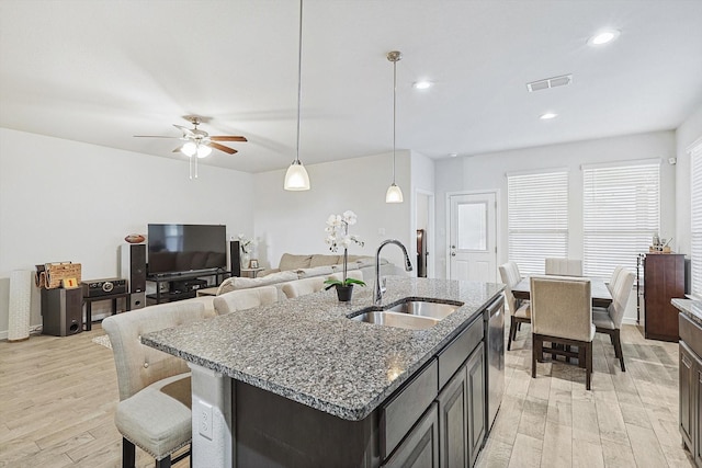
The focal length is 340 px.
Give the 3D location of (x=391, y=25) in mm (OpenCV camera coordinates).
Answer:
(265, -1379, 2281)

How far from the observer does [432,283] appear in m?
2.87

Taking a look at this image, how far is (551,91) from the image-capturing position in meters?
3.36

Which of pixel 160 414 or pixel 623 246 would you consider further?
pixel 623 246

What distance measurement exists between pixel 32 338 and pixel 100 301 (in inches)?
35.2

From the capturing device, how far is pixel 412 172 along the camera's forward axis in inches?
224

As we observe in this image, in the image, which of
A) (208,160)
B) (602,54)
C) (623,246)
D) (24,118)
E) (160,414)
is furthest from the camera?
(208,160)

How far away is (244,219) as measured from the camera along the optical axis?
7617 mm

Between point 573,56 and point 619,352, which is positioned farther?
point 619,352

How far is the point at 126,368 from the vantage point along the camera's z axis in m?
1.68

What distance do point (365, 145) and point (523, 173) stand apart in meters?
2.68

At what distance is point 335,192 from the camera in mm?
6551

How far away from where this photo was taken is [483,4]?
2074 millimetres

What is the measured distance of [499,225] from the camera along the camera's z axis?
5.98 meters

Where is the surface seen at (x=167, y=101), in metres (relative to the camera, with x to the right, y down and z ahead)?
(-1.89, -1.36, 3.54)

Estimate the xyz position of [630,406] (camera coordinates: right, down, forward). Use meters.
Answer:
(2.17, 1.34, 2.68)

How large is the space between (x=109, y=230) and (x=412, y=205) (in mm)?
4872

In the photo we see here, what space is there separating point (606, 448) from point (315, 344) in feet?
7.09

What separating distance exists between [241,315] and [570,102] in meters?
3.90

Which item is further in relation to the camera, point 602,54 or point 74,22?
point 602,54

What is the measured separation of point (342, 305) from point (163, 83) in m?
2.67

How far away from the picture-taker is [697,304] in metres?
2.01

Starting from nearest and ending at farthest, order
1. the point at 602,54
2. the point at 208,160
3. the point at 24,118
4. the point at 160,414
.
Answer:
the point at 160,414
the point at 602,54
the point at 24,118
the point at 208,160
